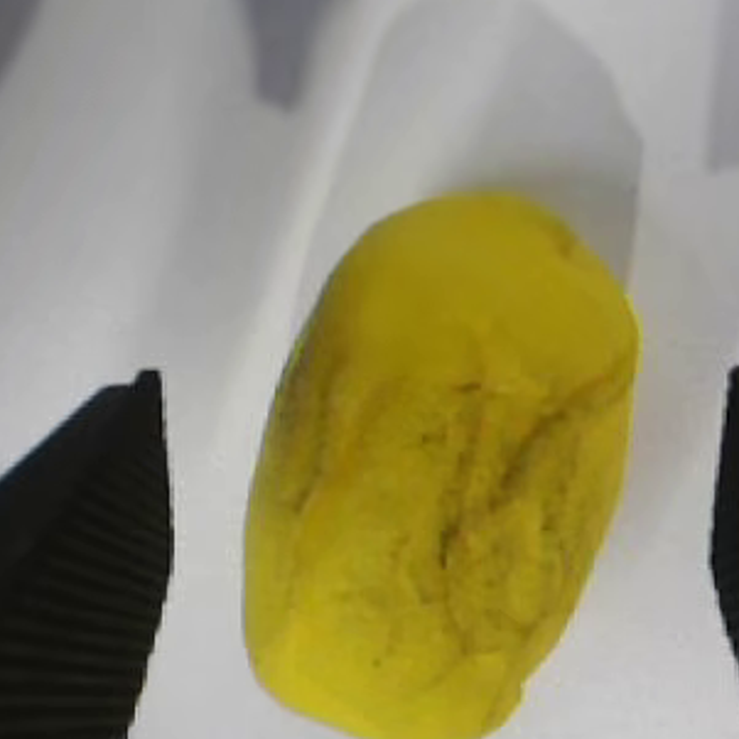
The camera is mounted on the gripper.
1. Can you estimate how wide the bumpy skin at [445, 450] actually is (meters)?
Approx. 0.044 m.
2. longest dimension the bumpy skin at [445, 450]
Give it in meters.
Approx. 0.070 m.
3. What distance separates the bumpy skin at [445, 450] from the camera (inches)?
Approx. 5.4 in.
